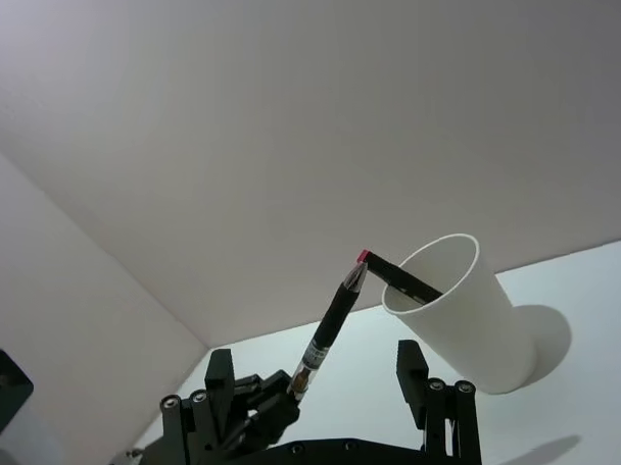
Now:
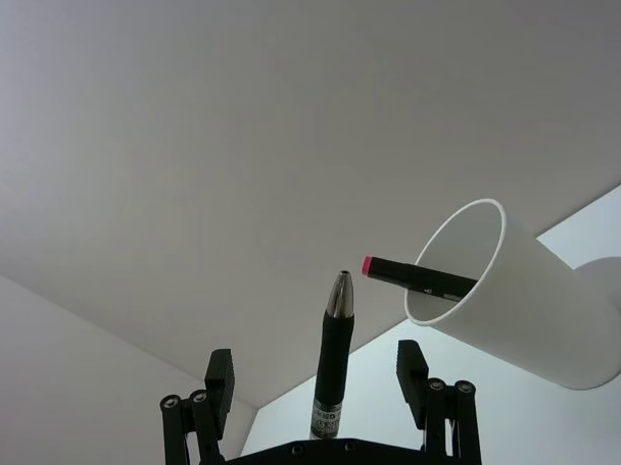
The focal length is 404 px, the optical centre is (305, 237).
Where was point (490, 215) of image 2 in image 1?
[468, 248]
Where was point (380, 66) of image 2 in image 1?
[420, 101]
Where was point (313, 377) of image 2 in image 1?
[270, 335]
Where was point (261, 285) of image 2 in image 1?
[254, 243]
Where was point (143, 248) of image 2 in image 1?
[157, 180]
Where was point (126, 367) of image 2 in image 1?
[103, 280]
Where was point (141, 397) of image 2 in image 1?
[110, 310]
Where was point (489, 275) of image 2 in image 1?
[454, 292]
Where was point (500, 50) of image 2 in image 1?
[517, 122]
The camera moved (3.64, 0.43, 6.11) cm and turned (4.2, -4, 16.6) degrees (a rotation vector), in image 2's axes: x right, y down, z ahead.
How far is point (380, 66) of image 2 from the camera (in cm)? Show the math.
Match in image 1: (420, 101)
Lens distortion: small
Corrected for the turn = (420, 101) rotated by (-4.2, 4, -16.6) degrees = (408, 100)
Parallax in y = 100 - 66 = 34 px
Pixels from centre = 100 - 237 = -137 px
Depth = (focal length · move down - pixels from centre · move ahead) / parallax = (404 · 0.43 - (-137) · 6.11) / 34 = (173.72 - (-837.07)) / 34 = 1010.79 / 34 = 29.7 cm
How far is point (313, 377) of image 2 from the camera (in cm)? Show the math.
Match in image 1: (270, 335)
Lens distortion: small
Corrected for the turn = (270, 335) rotated by (-4.2, 4, -16.6) degrees = (332, 368)
Parallax in x = 332 - 313 = 19 px
Pixels from centre = 332 - 305 = 27 px
Depth = (focal length · move right - pixels from centre · move ahead) / parallax = (404 · 3.64 - 27 · 6.11) / 19 = (1470.56 - 164.97) / 19 = 1305.59 / 19 = 68.7 cm
